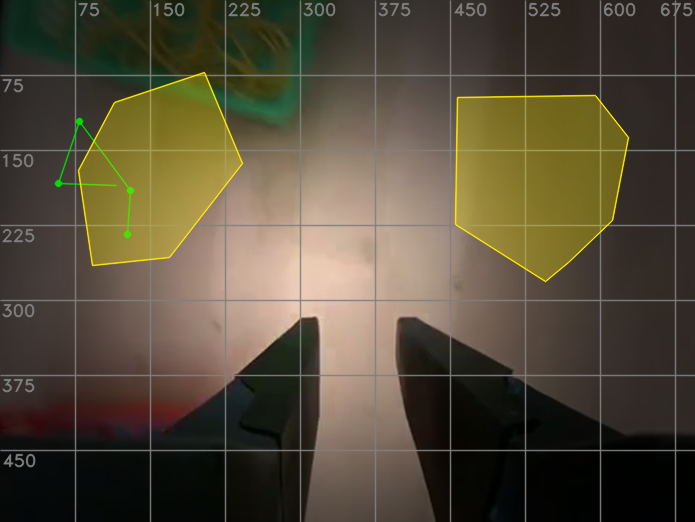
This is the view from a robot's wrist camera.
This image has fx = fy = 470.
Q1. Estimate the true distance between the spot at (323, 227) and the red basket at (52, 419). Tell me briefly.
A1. 169 mm

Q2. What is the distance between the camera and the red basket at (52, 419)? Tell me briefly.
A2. Depth: 217 mm.

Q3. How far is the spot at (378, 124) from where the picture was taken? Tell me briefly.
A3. Looks like 267 mm.

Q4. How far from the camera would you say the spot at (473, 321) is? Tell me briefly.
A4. Somewhere near 260 mm.

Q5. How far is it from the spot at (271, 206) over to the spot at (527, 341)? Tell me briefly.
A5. Somewhere around 159 mm.

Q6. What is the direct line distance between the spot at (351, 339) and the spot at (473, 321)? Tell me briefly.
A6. Looks like 68 mm.

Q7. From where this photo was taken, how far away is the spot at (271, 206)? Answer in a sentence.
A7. I'd say 268 mm.

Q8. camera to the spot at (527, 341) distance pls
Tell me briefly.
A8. 258 mm.

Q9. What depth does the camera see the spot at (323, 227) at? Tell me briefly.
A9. Around 266 mm.

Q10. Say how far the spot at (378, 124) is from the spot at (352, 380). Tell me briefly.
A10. Approximately 145 mm.

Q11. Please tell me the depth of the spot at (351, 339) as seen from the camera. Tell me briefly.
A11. 263 mm or so.

